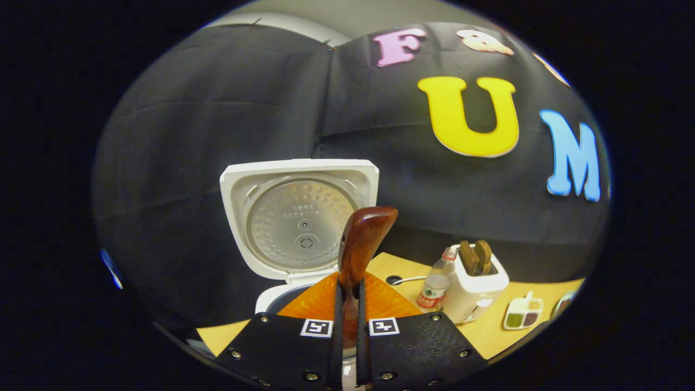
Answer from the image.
### What depth does the camera see the spoon handle seen at (x=361, y=244) at? Answer in a sentence.
I'd estimate 9.3cm.

### Identify whichever of point (x=411, y=253) and the white toaster seen at (x=475, y=282) lies farther from the camera. Answer in a sentence.
Point (x=411, y=253) is more distant.

### what depth is the open lid seen at (x=299, y=217) at
Answer in a sentence.
The open lid seen at (x=299, y=217) sits about 24.1cm away.

### farther from camera: point (x=471, y=136) than point (x=296, y=136)? Answer yes or no.
no

### Tell me the distance between the camera and point (x=451, y=197). Tell me briefly.
Close to 47.6cm.

### From the camera's point of view, which is nearer: point (x=329, y=282) or point (x=295, y=230)? Tell me briefly.
Point (x=329, y=282), I think.

### What's the distance to point (x=477, y=117) from the camera position? Tell me briefly.
About 36.3cm from the camera.

